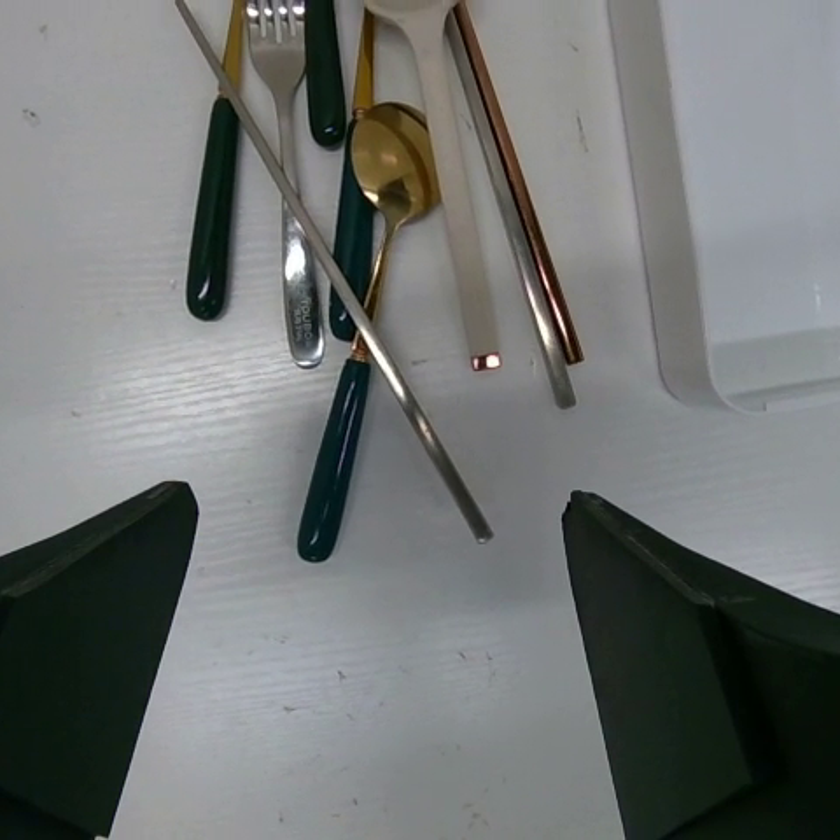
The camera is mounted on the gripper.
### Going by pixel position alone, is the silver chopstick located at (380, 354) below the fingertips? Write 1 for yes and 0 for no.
0.

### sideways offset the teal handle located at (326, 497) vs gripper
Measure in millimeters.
The left/right displacement of the teal handle located at (326, 497) relative to the tool tip is 24 millimeters to the left.

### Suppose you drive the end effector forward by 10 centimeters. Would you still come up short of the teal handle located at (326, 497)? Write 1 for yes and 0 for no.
0

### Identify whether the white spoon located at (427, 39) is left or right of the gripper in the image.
To line up with the white spoon located at (427, 39), the gripper must shift right.

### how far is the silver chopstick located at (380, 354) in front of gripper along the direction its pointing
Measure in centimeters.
Along where the gripper points, the separation between its tips and the silver chopstick located at (380, 354) is 10.4 centimeters.

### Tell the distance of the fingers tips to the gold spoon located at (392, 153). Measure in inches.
Right now, the gold spoon located at (392, 153) is 6.5 inches from the gripper tips.

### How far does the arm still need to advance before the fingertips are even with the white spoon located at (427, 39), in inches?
To be level with the white spoon located at (427, 39), the gripper must still advance 7.1 inches.

